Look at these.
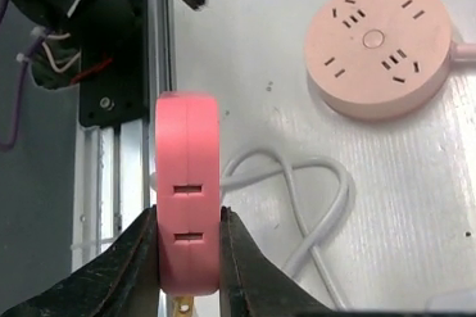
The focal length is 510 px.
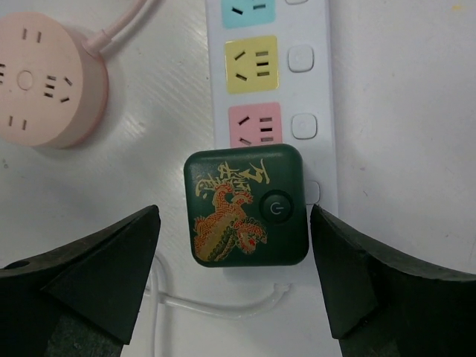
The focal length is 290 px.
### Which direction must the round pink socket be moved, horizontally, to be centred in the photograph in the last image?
right

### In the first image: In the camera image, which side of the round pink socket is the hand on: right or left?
left

